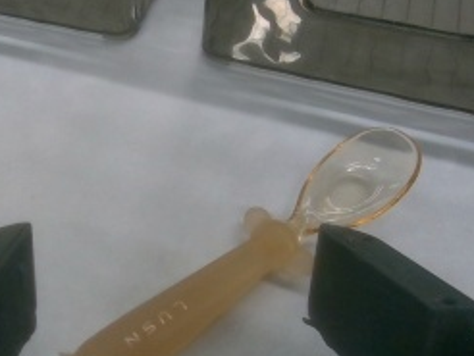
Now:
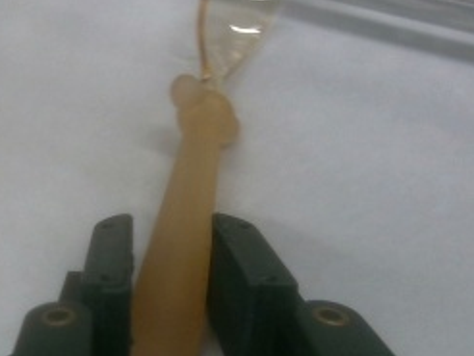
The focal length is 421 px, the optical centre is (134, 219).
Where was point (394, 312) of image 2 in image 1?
out of view
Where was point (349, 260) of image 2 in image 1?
hidden
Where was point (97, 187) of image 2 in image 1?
[113, 264]
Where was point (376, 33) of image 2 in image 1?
[348, 132]
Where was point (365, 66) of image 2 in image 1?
[340, 159]
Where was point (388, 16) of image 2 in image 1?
[356, 118]
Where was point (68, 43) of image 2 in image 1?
[88, 140]
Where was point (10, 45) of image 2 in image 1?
[38, 141]
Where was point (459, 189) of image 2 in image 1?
[429, 264]
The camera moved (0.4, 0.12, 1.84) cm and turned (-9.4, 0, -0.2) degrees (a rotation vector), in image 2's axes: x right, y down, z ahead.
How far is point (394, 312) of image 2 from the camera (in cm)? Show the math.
Same point in image 1: out of view, so can't triangulate
Estimated depth ≈ 10.8 cm
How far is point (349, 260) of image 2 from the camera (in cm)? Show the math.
Same point in image 1: hidden, so can't triangulate
Estimated depth ≈ 11.3 cm
